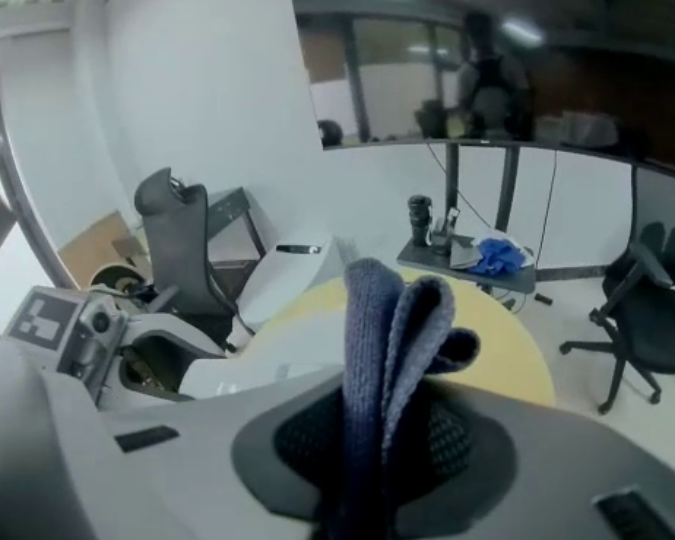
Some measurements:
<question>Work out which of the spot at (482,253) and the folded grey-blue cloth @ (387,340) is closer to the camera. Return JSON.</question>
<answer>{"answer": "folded grey-blue cloth @ (387,340)"}</answer>
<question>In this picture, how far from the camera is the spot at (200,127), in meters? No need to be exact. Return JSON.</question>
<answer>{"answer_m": 1.09}</answer>
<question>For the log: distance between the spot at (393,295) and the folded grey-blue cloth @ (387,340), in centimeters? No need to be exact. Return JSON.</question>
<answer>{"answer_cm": 2}</answer>
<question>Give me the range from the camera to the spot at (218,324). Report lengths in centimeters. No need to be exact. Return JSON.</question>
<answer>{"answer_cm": 96}</answer>
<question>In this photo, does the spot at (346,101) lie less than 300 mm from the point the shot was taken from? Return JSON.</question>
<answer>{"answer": false}</answer>
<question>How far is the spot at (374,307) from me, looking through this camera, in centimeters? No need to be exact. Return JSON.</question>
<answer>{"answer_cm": 8}</answer>
